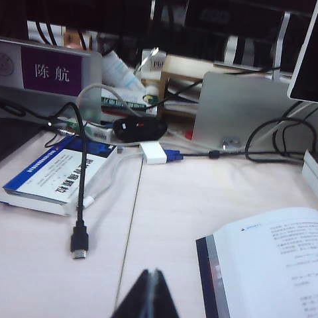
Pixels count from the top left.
<question>how far do the fingers have to go forward to get to the small blue-white book @ (57, 175)
a. 463 mm
b. 307 mm
c. 204 mm</question>
<answer>b.</answer>
<question>how far ahead of the gripper tips is the black plug @ (79, 244) along its axis
a. 192 mm
b. 269 mm</question>
<answer>a.</answer>
<question>The small blue-white book @ (57, 175) sideways from the fingers: how far?
a. 174 mm left
b. 174 mm right</question>
<answer>a.</answer>
<question>how far is the black plug @ (79, 244) off the gripper centerline, left or right?
a. 110 mm left
b. 110 mm right</question>
<answer>a.</answer>
